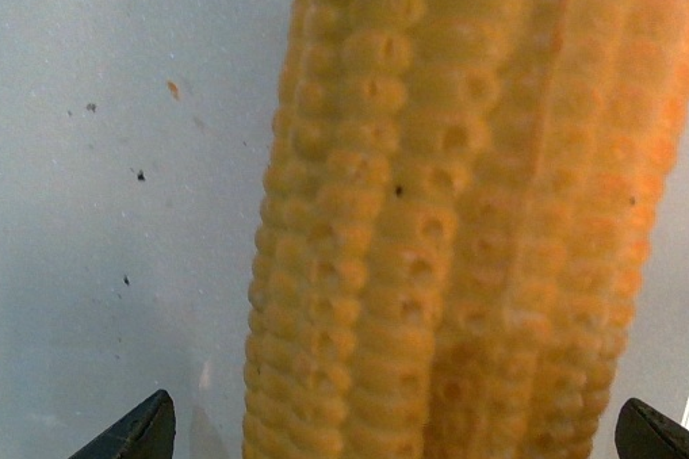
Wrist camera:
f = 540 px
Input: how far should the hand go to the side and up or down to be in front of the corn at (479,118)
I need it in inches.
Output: right: 0.3 and up: 2.2
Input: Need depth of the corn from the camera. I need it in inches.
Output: 2.4
